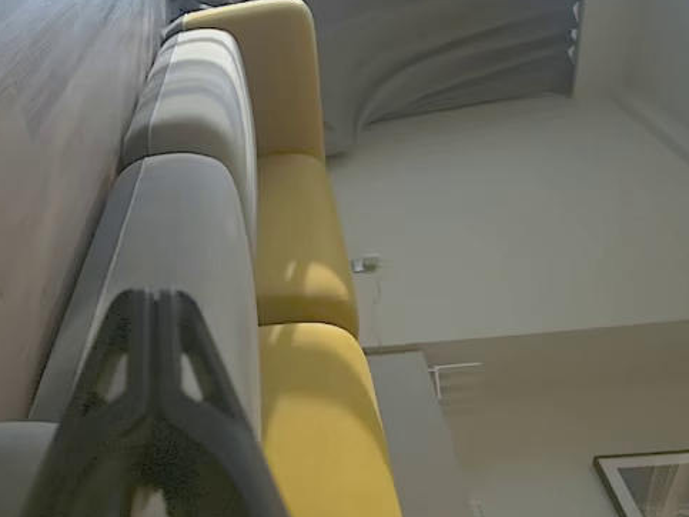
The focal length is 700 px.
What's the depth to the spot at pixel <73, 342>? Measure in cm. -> about 117.5 cm
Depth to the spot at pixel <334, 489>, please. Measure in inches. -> about 62.5 in
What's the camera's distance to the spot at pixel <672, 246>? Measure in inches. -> about 118.6 in
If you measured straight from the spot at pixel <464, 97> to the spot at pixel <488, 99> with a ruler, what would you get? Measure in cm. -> about 14.3 cm
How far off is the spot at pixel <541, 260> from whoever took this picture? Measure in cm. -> about 290.3 cm
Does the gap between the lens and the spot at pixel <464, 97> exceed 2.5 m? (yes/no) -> yes
